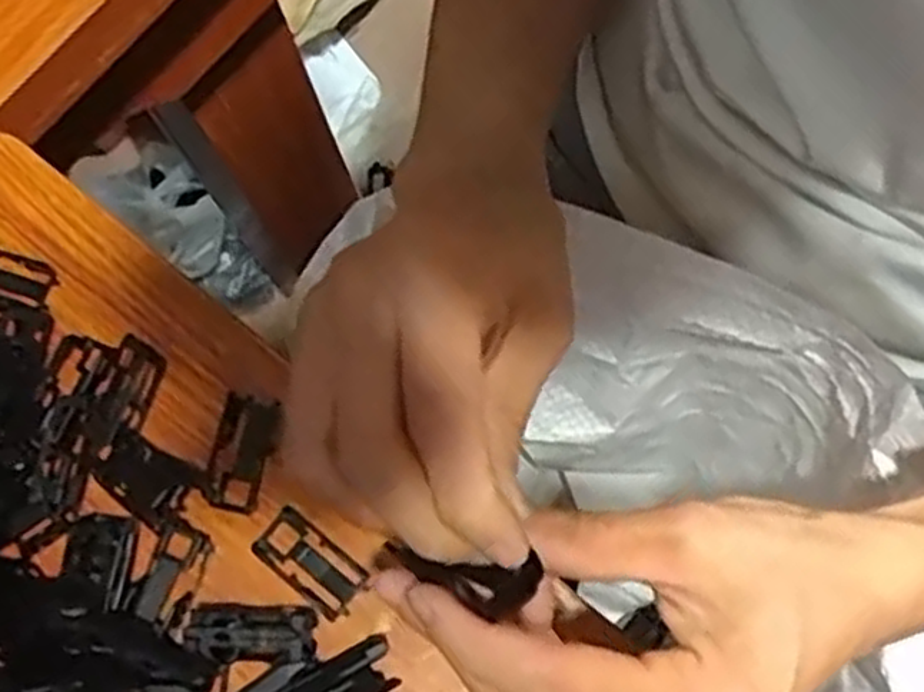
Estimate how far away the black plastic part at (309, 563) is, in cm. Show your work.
Opposite edges: (267, 526), (353, 599)
Physical size ≈ 3.8 cm
Apparent size = √((353 − 267)² + (599 − 526)²) = 113 px
Focal length ≈ 990 px
Distance from the camera = focal length × physical size / apparent size = 990 × 3.8 / 113 = 33.3 cm
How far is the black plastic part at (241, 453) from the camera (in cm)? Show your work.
Opposite edges: (258, 398), (226, 509)
Physical size ≈ 4.1 cm
Apparent size = √((258 − 226)² + (509 − 398)²) = 116 px
Distance from the camera = focal length × physical size / apparent size = 990 × 4.1 / 116 = 35.0 cm
